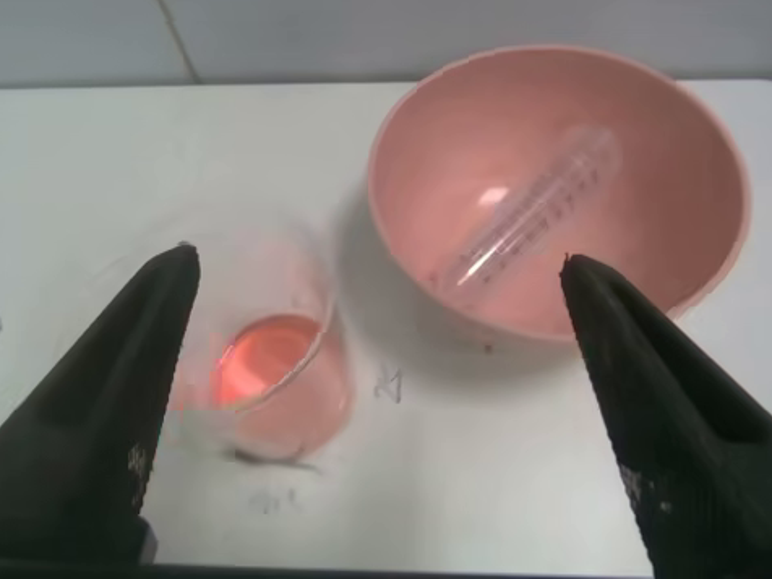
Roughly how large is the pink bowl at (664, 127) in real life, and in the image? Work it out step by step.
Real span ≈ 14.6 cm
Edge pixels: (368, 195), (748, 195)
Apparent span = 748 - 368 = 380 px
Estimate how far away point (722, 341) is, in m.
0.250
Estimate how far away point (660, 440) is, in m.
0.085
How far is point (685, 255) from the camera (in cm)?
21.8
